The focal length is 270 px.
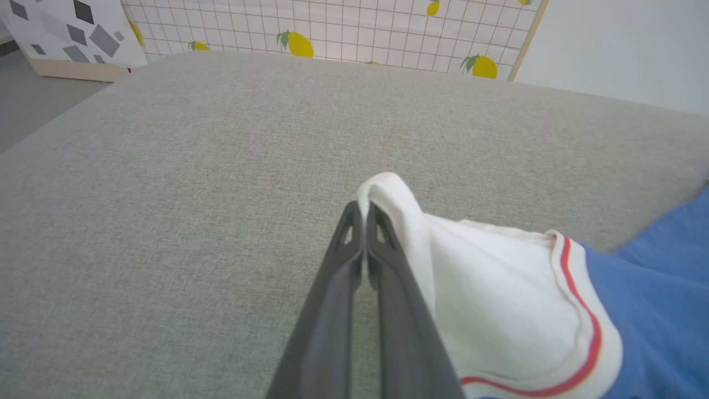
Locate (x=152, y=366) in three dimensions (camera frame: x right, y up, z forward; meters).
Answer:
(-0.094, -0.084, 0.121)

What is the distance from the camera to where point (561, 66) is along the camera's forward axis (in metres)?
0.97

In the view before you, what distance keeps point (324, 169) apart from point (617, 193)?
0.24m

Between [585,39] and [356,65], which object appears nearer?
[356,65]

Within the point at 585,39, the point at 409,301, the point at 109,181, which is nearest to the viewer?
the point at 409,301

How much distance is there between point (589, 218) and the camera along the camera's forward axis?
19.0 cm

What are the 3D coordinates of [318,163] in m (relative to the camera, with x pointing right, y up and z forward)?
(-0.027, 0.020, 0.213)

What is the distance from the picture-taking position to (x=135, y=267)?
0.491ft

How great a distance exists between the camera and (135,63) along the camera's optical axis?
3.164ft

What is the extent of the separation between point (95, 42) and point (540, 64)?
1.64 metres

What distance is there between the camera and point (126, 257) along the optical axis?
15.3 centimetres

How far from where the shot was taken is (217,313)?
0.449 ft

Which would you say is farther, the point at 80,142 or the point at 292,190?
the point at 80,142

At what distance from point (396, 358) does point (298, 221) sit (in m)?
0.13

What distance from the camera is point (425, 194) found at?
7.70 inches

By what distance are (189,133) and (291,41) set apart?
2.469ft

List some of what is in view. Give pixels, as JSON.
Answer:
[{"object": "white sleeve", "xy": [487, 299]}]

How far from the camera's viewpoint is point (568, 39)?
905 mm
